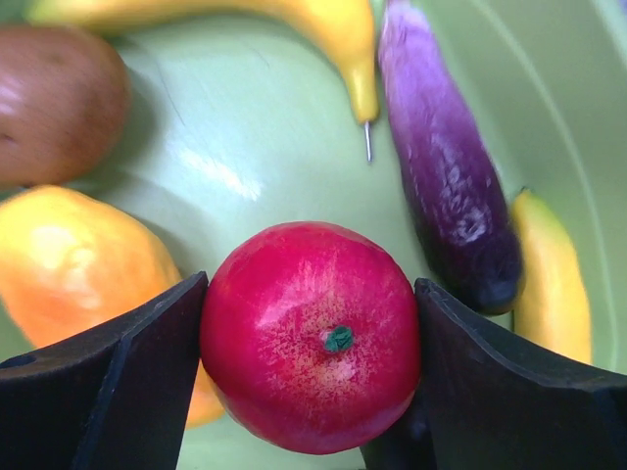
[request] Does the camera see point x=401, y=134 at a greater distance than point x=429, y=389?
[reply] Yep
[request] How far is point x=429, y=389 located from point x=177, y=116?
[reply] 17.5 cm
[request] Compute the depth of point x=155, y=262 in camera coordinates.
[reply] 16.9 cm
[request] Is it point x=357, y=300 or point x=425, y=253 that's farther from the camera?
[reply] Point x=425, y=253
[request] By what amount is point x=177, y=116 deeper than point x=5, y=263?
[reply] 5.4 cm
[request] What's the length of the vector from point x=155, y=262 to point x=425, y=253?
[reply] 12.4 cm
